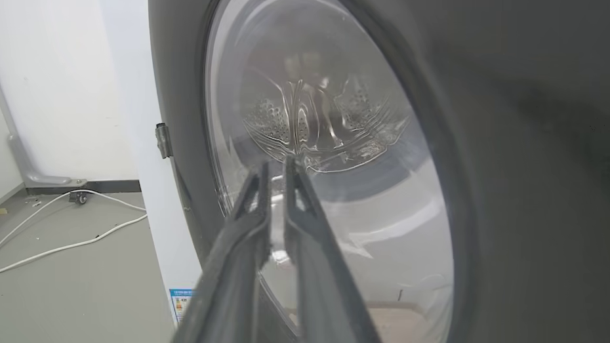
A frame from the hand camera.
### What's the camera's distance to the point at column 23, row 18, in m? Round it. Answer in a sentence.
The point at column 23, row 18 sits 0.84 m from the camera.

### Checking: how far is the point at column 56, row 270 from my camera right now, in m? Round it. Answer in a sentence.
In camera coordinates, the point at column 56, row 270 has a depth of 0.82 m.

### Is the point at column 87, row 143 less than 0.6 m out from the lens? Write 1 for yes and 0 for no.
0

